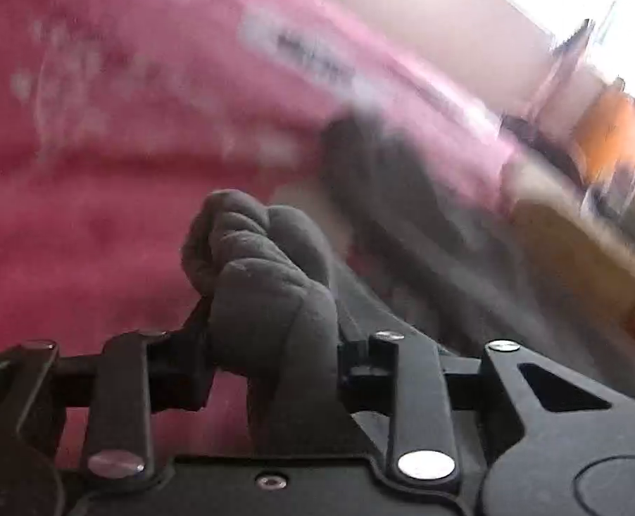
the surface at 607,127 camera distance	284 cm.
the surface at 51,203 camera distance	20 cm.
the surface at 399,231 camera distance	35 cm.
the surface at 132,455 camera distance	6 cm.
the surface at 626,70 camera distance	287 cm.
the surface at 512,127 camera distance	124 cm.
